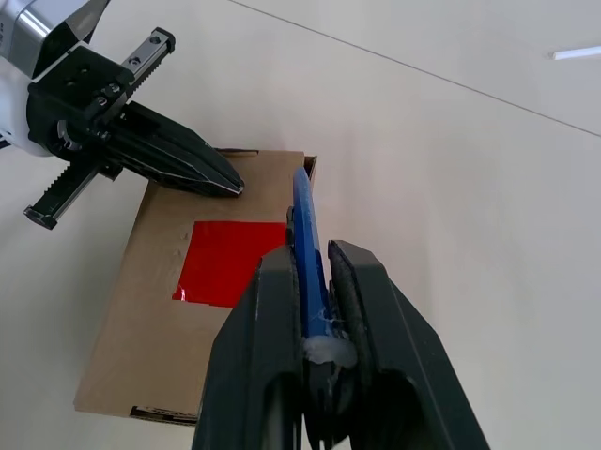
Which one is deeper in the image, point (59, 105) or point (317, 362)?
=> point (59, 105)
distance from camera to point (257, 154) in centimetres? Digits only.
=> 20.8
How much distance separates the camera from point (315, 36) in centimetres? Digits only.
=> 35.7
